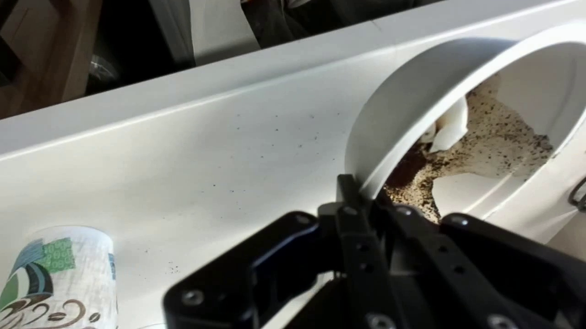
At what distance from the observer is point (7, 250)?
246 mm

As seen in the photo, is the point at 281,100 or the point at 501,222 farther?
the point at 501,222

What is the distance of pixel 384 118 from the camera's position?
14.0 centimetres

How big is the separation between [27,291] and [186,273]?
15.5 cm

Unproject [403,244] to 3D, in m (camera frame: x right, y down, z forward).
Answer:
(0.035, 0.026, 0.109)

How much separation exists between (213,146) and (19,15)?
28.0cm

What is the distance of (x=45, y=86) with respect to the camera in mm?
252

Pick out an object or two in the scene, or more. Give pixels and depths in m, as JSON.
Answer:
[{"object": "shallow round white bowl", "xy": [399, 108], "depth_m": 0.134}]

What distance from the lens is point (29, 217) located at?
23.1cm

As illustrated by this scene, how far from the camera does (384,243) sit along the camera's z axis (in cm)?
12.9

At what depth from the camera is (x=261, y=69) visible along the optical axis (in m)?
0.22

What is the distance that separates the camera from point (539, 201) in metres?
0.52

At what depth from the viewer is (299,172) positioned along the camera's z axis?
0.28 metres

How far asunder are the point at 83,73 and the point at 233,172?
5.97 inches

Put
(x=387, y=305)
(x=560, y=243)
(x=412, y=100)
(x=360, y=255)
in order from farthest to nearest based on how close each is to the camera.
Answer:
(x=560, y=243) > (x=412, y=100) > (x=360, y=255) > (x=387, y=305)

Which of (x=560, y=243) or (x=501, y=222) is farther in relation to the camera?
(x=560, y=243)

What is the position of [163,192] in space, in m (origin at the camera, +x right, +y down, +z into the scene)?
(-0.099, 0.020, 0.252)

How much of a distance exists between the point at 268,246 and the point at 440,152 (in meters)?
0.16
